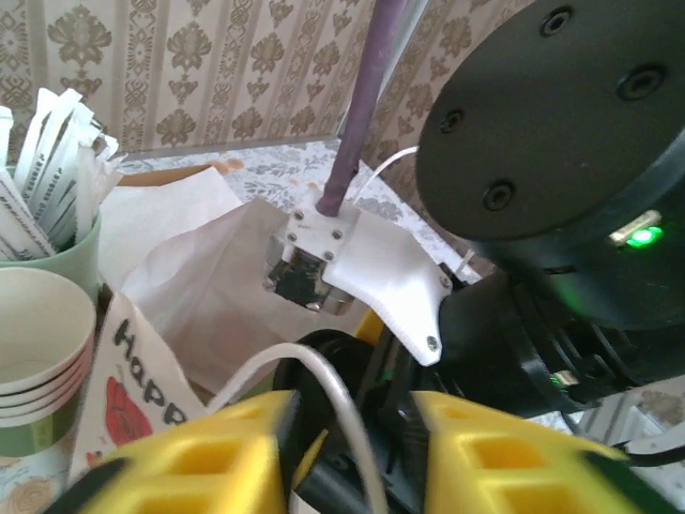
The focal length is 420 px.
Operator: which is nearer, point x=405, y=317 or point x=224, y=323
Answer in JSON.
Robot: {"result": "point x=405, y=317"}
Operator: Estimate, in the real 3D scene, the distance from point x=224, y=323 to point x=400, y=348. Measure in centimetres. Answer in JSON.
Robot: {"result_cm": 19.8}
Operator: Is point x=531, y=110 more remote from the camera than point x=300, y=86? Answer in JSON.
Robot: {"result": false}
Operator: Estimate depth: point x=668, y=175. Measure in centimetres. Answer in JSON.
Robot: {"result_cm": 6.4}
Operator: Compute the norm of the vector from point x=565, y=247 to point x=668, y=175. Measure in centimetres. Answer in JSON.
Robot: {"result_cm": 2.0}
